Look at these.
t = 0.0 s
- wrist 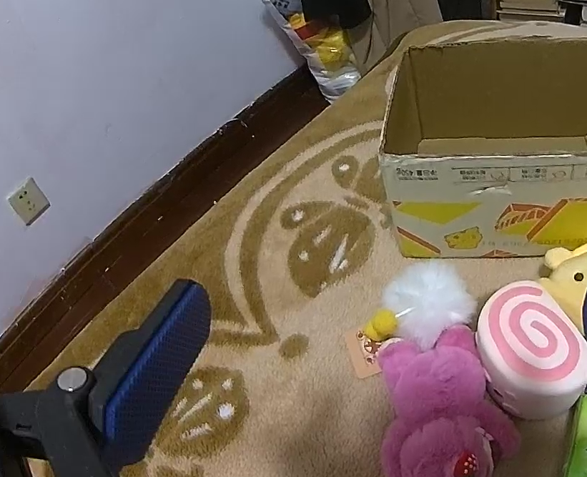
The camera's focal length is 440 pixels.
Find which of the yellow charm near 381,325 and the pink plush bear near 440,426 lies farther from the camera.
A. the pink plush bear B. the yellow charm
B
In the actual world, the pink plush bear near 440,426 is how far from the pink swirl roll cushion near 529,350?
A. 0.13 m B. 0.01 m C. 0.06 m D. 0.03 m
C
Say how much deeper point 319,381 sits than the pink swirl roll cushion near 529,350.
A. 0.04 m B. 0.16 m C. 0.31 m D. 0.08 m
D
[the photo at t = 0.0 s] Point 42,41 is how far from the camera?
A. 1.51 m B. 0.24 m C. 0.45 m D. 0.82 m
D
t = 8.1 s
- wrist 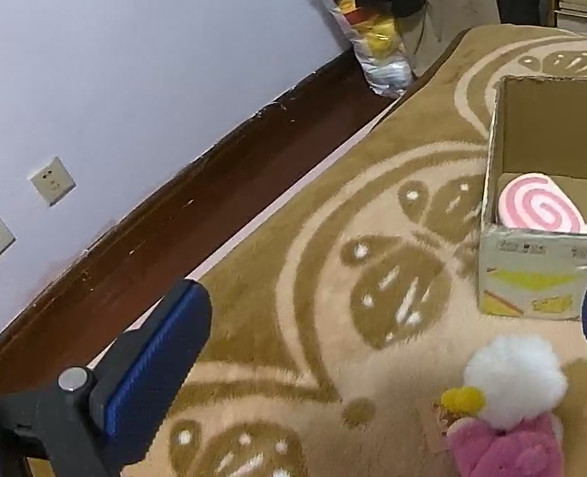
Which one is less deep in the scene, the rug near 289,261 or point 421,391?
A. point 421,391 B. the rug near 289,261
A
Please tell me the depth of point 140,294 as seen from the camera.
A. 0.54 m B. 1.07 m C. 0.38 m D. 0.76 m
B
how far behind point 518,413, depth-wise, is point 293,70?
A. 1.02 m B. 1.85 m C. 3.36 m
A
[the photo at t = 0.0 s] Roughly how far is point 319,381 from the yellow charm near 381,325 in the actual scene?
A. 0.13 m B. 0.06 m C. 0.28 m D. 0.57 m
B
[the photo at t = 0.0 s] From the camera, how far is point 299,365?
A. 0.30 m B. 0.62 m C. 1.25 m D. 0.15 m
A
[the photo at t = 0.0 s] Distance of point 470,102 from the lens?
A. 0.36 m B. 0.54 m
A
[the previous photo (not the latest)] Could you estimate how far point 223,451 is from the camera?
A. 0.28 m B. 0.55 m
A
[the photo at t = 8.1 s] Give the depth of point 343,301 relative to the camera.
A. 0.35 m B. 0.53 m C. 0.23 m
A
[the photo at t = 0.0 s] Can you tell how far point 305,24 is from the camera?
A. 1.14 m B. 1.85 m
A
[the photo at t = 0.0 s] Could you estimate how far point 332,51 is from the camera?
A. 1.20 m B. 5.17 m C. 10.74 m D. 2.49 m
A
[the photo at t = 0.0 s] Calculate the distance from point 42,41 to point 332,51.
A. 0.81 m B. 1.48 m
A
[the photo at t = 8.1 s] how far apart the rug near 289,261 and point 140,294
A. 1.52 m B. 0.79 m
B
